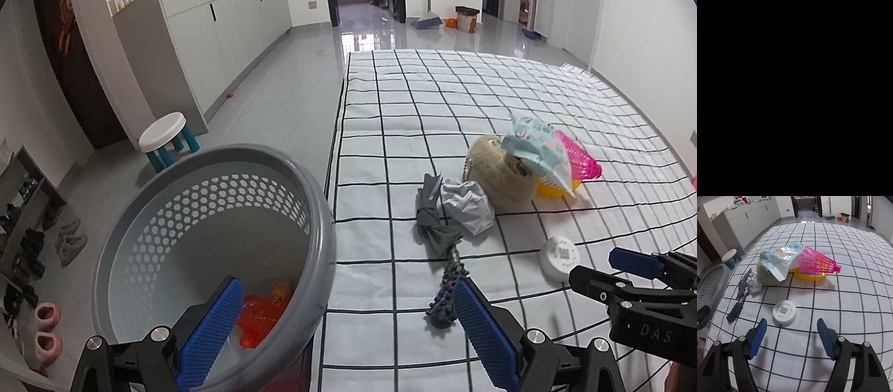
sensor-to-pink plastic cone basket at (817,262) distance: 14.0 centimetres
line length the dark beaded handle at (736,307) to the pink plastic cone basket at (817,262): 17.2 centimetres
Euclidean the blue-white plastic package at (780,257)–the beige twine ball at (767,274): 4.3 centimetres
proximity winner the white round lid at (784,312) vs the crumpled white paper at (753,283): the white round lid
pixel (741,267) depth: 24.5 centimetres
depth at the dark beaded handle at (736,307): 15.9 centimetres
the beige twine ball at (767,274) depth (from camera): 15.7 centimetres
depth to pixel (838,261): 19.8 centimetres
